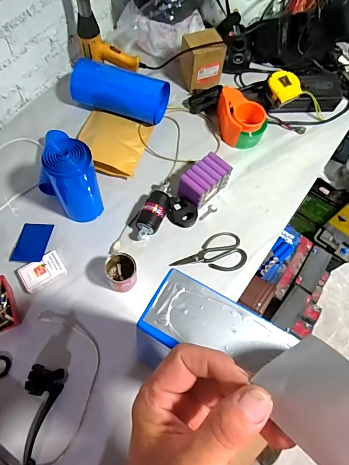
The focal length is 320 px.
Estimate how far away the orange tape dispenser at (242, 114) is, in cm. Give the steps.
Edges: (238, 90), (238, 149)
True size ≈ 15.1 cm
Size in pixels = 149 - 90 = 59 px
Depth = focal length × true size / size in pixels = 320 × 15.1 / 59 = 81.9 cm
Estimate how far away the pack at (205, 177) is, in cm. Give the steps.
Edges: (183, 198), (225, 161)
True size ≈ 13.1 cm
Size in pixels = √((225 - 183)² + (198 - 161)²) = 56 px
Depth = focal length × true size / size in pixels = 320 × 13.1 / 56 = 74.9 cm
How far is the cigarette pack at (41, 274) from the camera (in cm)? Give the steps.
Edges: (22, 283), (62, 261)
True size ≈ 9.7 cm
Size in pixels = √((62 - 22)² + (283 - 261)²) = 46 px
Depth = focal length × true size / size in pixels = 320 × 9.7 / 46 = 67.5 cm
